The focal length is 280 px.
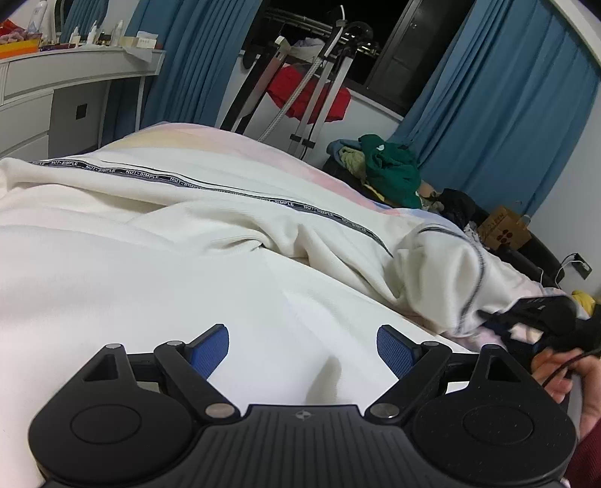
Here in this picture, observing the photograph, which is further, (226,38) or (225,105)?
(225,105)

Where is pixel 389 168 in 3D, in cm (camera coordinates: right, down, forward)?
(46.3, -40.2, 139.7)

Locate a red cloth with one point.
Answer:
(308, 93)

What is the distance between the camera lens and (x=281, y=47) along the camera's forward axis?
2.881ft

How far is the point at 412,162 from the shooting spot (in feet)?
4.998

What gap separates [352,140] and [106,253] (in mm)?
1671

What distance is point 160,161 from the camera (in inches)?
13.70

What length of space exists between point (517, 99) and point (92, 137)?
3.073 metres

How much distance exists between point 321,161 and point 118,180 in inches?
65.34

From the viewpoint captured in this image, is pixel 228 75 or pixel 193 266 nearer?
pixel 193 266

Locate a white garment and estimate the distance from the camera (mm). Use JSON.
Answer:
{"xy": [158, 225], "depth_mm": 226}

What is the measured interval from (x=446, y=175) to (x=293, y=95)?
1220 millimetres

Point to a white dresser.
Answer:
(56, 93)

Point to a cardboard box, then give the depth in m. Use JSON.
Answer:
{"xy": [504, 229], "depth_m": 1.576}

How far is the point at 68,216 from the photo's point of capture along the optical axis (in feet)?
0.567

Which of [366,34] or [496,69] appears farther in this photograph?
[496,69]

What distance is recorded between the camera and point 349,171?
150.1 centimetres

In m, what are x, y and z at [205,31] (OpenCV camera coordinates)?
(-0.628, -1.416, 1.376)

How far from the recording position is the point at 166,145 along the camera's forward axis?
402mm

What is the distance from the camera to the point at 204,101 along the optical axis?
1637 millimetres

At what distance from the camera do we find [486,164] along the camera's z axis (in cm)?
162.2
